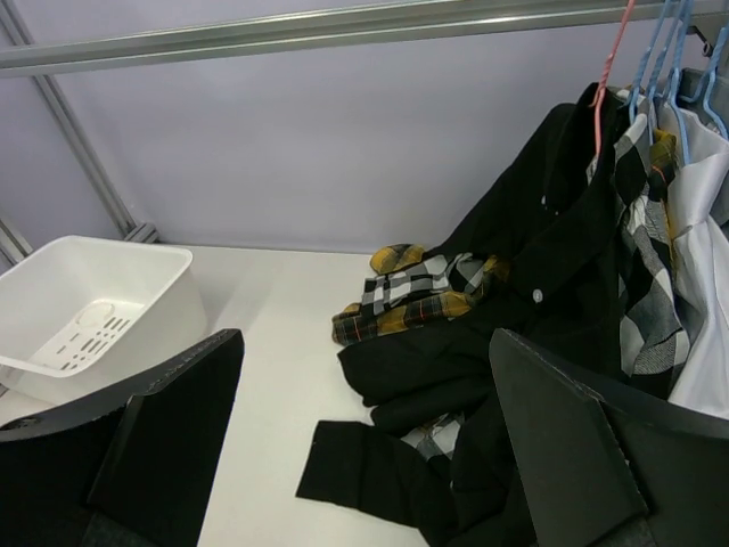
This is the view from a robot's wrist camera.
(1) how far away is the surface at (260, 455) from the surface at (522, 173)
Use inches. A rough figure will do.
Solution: It's about 21 in.
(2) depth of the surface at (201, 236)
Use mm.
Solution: About 1107 mm from the camera.
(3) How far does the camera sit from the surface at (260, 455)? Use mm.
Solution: 633 mm.
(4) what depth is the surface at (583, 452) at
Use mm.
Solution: Depth: 87 mm.
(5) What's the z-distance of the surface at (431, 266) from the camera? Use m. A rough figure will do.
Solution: 0.82 m or so.
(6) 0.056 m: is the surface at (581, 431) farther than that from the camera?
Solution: Yes
